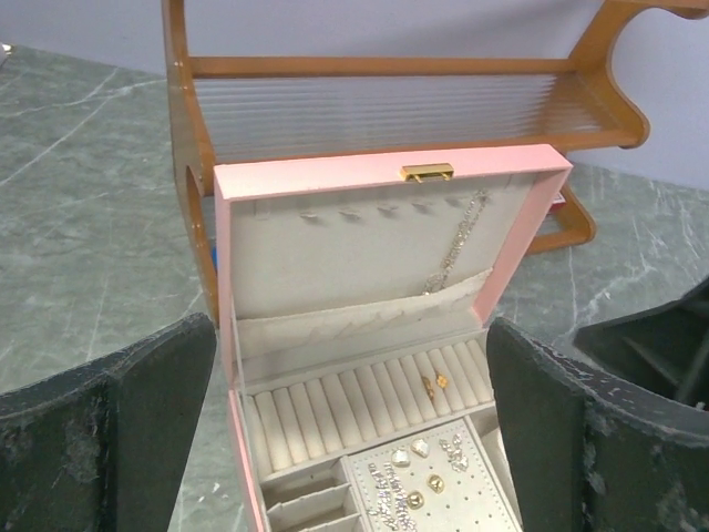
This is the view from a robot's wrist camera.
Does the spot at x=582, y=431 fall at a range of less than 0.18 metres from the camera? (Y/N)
Y
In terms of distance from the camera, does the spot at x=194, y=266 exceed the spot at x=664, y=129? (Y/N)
N
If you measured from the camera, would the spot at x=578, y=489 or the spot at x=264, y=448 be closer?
the spot at x=578, y=489
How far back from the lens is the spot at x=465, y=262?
0.381 metres
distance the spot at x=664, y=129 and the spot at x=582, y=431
0.799 metres
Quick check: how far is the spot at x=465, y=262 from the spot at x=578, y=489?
0.305 metres
